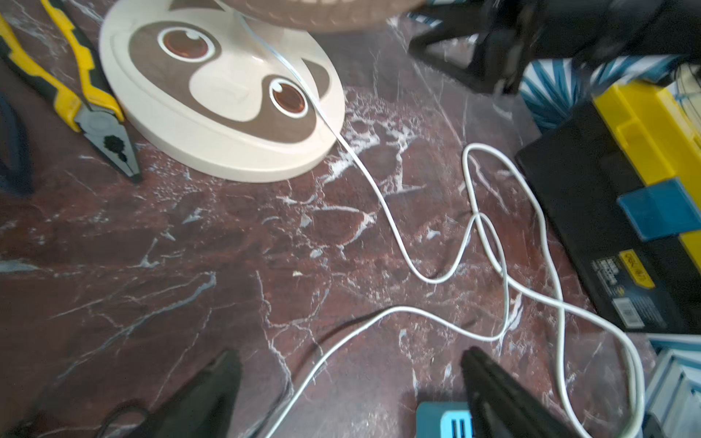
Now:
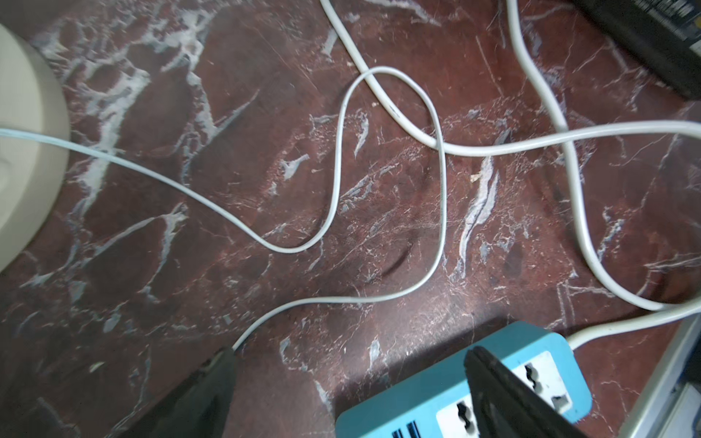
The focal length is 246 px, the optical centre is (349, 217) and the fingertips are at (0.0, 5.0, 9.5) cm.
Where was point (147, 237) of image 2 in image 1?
[352, 218]
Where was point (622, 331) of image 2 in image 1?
out of view
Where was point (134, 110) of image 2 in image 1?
[367, 151]
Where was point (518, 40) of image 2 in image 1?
[545, 245]
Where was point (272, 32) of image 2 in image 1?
[438, 163]
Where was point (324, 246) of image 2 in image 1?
[436, 288]
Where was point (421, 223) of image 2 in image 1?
[484, 309]
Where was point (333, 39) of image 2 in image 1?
[463, 186]
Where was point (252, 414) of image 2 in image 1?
[372, 368]
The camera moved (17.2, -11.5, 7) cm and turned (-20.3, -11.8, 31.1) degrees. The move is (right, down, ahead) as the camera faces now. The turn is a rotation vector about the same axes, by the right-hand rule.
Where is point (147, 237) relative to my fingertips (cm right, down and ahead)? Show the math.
Match in image 1: (352, 218)
Lens distortion: small
With the camera's turn undone = (352, 218) rotated by (20.3, 11.8, -31.1) degrees = (379, 114)
Shift in x = 379 - 147 = 232 px
Pixels from centre = 379 - 349 = 30 px
Depth = (focal length * move right - pixels from centre * move ahead) / shift = (246 * 17.2 - 30 * 7) / 232 = (4231.2 - 210) / 232 = 4021.2 / 232 = 17.3 cm
Right of the camera = (x - centre x) * depth / focal length = (147 - 349) * 17.3 / 246 = -14.2 cm
Down from the camera = (y - centre y) * depth / focal length = (237 - 217) * 17.3 / 246 = 1.4 cm
From the fingertips = (right, down, depth) - fingertips = (-14.2, 1.4, 17.3) - (0.0, 5.0, 9.5) = (-14.2, -3.6, 7.8) cm
Is that point where the fingertips would close? no
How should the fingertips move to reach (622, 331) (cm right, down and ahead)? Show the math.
Match in image 1: out of view, so can't triangulate
Estimated depth: about 18.9 cm
Right of the camera: about 21.0 cm
Down from the camera: about 8.2 cm
From the fingertips = (right, down, depth) - fingertips = (21.0, 8.2, 18.9) - (0.0, 5.0, 9.5) = (21.0, 3.2, 9.4) cm
Is that point where the fingertips would close? no
